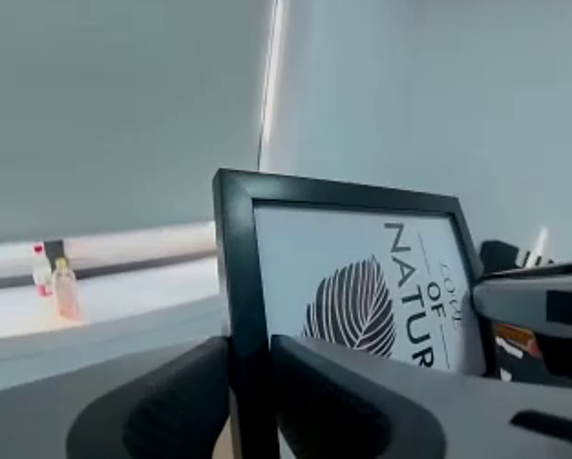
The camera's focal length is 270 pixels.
Question: Estimate the camera's range to point x=187, y=293. (Unit: centimeters)
Answer: 118.7 cm

Question: Along the viewing direction, how far away is point x=147, y=234 (centimeters)?
Answer: 136.5 cm

Question: how far is it point x=187, y=293 to point x=68, y=24
(Unit: centimeters)
Answer: 118.9 cm

Question: Point x=127, y=174 — depth (centimeters)?
Answer: 99.1 cm

